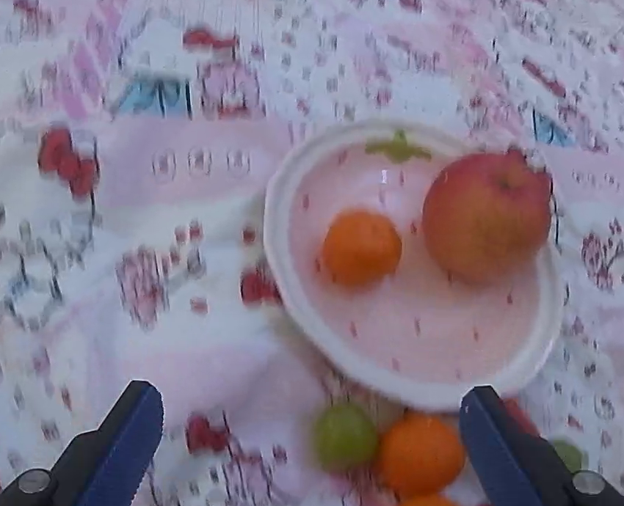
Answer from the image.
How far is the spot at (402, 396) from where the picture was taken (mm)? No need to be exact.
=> 206
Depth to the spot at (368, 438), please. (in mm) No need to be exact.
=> 194
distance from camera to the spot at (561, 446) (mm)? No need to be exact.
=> 205
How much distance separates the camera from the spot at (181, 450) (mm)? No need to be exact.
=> 179
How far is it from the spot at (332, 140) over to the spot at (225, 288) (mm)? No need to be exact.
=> 120
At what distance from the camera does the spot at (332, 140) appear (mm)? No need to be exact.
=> 284
